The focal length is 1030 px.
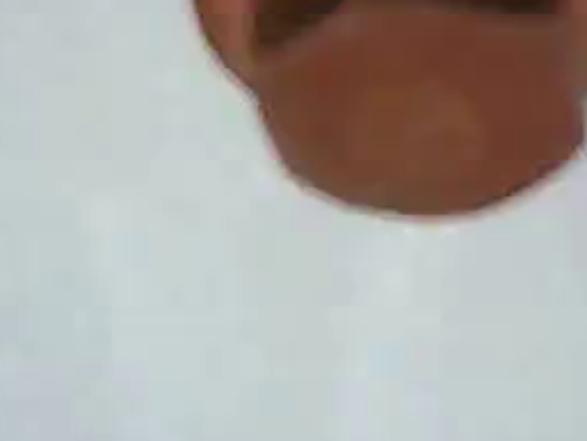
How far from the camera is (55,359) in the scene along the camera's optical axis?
198 millimetres

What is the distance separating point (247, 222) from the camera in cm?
18.2

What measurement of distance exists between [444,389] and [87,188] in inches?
3.22

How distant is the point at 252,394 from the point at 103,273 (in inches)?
1.62

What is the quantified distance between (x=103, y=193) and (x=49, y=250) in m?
0.016

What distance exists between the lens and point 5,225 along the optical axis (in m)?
0.179

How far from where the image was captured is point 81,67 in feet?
0.534

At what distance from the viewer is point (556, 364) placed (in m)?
0.205

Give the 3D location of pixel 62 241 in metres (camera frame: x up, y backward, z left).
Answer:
(-0.004, -0.182, 0.041)

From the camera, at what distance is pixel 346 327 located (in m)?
0.198

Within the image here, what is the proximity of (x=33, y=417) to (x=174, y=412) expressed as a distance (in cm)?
2.9

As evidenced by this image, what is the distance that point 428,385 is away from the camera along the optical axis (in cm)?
20.7

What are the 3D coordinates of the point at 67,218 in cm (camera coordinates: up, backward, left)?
(0.0, -17.9, 4.0)

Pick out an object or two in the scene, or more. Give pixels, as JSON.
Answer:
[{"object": "copper bolt", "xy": [412, 5]}]

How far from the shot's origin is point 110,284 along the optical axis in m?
0.188
